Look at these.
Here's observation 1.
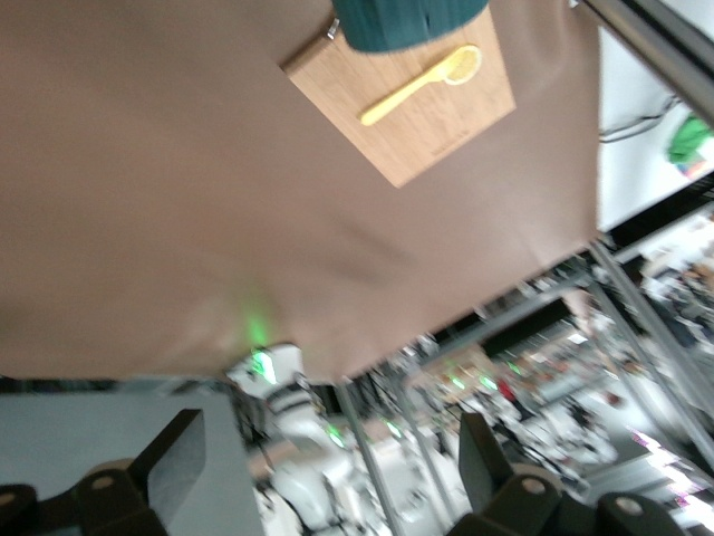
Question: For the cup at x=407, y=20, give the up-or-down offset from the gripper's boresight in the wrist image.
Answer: Up by 7 inches.

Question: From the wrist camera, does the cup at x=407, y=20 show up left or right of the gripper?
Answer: Right.

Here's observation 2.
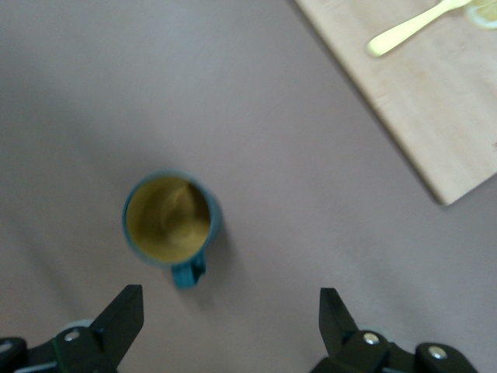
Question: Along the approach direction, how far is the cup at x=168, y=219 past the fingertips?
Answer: Approx. 8 inches.

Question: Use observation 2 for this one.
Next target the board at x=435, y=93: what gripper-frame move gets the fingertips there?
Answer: Right by 9 inches, then up by 6 inches, then forward by 8 inches.

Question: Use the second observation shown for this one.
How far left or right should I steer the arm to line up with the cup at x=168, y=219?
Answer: Left by 3 inches.

